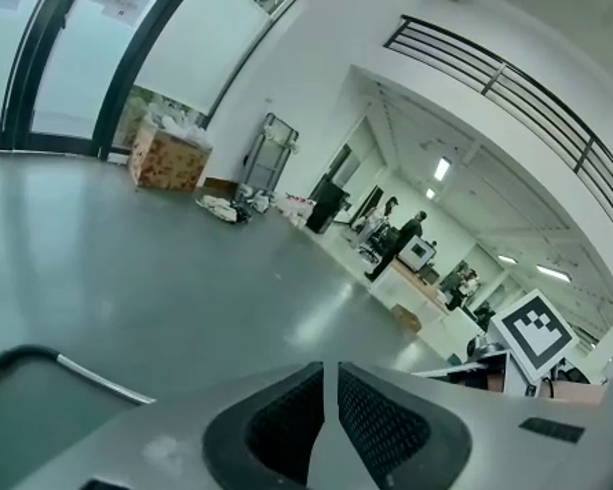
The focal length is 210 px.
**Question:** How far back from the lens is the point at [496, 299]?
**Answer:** 5734 millimeters.

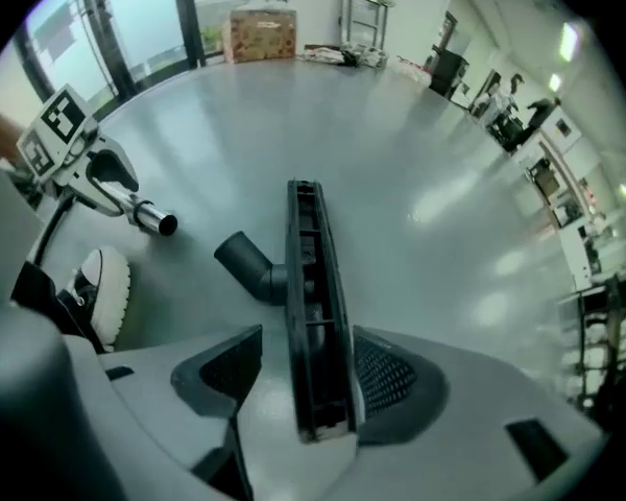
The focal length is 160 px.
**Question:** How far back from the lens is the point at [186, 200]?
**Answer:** 211 millimeters.

